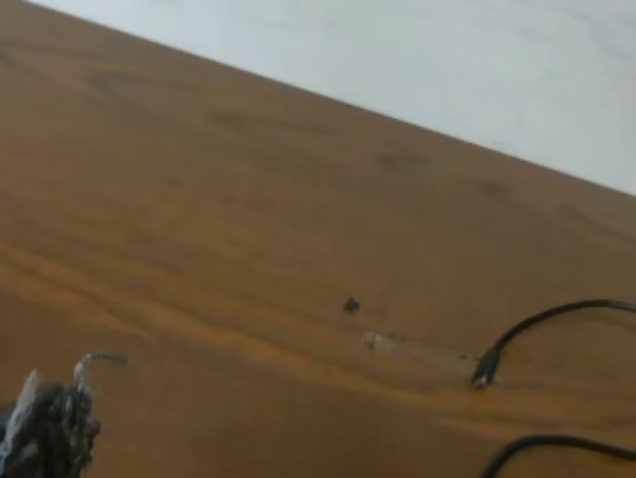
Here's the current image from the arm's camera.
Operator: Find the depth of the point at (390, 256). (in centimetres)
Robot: About 43.0 cm.
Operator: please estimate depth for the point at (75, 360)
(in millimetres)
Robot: Looks like 312 mm.
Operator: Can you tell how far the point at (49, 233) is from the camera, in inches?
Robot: About 14.8 in.
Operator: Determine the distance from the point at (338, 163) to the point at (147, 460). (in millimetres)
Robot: About 293 mm.
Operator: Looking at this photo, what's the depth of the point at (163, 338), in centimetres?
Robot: 33.2 cm or so.
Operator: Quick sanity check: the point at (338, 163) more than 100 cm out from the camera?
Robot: No.
